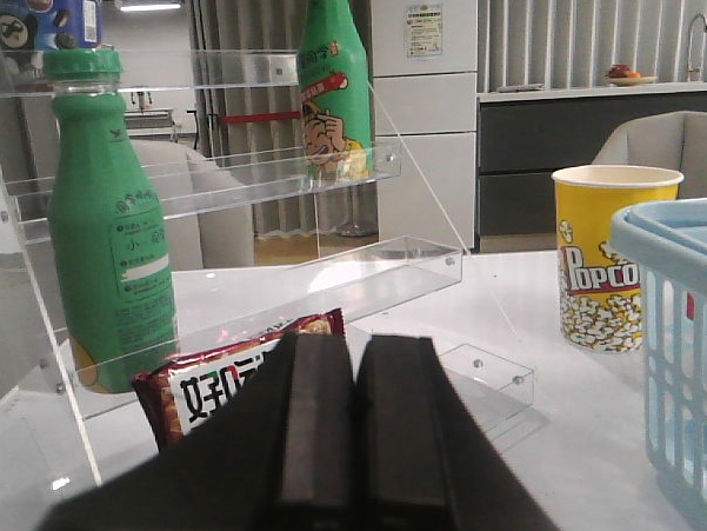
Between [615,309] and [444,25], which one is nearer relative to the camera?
[615,309]

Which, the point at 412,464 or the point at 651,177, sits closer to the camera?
the point at 412,464

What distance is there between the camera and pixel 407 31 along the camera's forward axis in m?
3.247

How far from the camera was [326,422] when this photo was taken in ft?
0.288

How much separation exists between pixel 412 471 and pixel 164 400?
11.23 inches

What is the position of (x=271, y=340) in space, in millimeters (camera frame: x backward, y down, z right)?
(-373, 48, -53)

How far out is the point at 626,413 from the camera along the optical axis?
49.4 centimetres

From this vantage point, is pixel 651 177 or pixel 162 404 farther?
pixel 651 177

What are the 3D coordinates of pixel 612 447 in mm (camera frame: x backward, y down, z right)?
(-452, 140, 199)

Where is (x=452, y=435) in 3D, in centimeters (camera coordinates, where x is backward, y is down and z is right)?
(-8.4, 2.4, 1.4)

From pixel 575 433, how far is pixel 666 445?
90 mm

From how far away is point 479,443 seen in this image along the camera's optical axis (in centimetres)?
8.3

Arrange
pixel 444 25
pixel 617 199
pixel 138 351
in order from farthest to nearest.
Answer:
pixel 444 25 → pixel 617 199 → pixel 138 351

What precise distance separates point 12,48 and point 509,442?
0.487m

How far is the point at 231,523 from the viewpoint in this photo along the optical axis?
2.43 inches

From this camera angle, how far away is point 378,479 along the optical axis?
73 millimetres

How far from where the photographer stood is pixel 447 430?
8.5cm

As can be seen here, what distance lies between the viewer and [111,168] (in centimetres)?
33.7

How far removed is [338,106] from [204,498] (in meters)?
0.480

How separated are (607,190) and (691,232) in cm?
14.3

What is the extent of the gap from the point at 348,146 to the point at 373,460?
47.1cm

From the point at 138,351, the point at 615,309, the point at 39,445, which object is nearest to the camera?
the point at 138,351

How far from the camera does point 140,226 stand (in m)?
0.347
